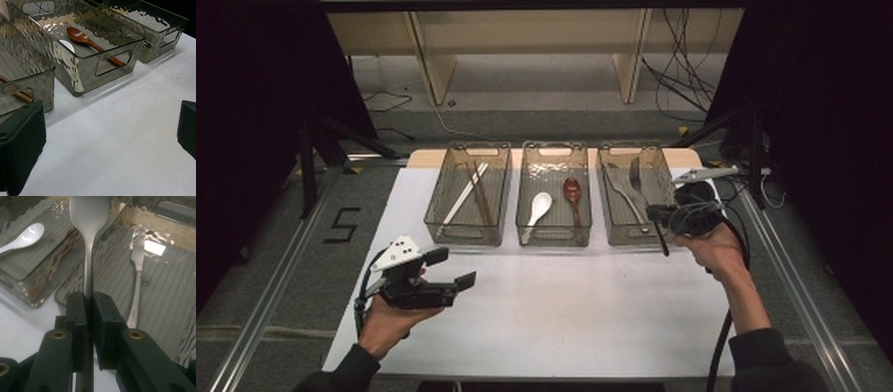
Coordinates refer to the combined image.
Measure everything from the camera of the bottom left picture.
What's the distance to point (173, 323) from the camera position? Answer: 26.4 cm.
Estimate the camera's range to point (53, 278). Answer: Roughly 25.4 cm.
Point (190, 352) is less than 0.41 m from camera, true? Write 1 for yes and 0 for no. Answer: 1
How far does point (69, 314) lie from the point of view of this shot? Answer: That's 7.8 cm.
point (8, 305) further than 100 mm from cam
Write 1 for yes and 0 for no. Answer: 1
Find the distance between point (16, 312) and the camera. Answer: It's roughly 25.5 cm from the lens.
